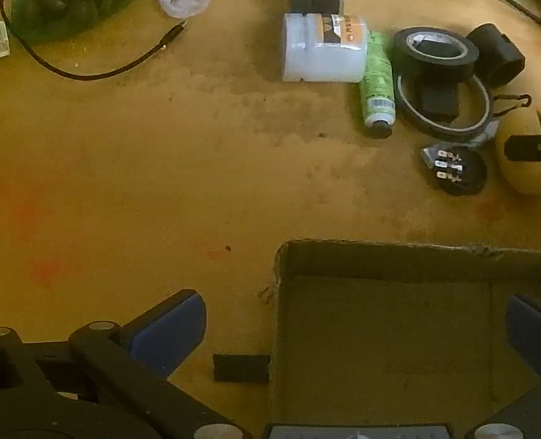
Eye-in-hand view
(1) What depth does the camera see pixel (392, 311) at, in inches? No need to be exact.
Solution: 12 inches
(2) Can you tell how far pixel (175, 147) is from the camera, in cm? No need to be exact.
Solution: 35 centimetres
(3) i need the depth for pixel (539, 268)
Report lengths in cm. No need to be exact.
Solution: 28 centimetres
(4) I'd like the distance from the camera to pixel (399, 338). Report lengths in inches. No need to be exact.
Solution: 12 inches
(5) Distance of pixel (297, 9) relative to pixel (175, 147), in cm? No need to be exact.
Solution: 14 centimetres
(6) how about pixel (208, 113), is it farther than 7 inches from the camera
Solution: Yes
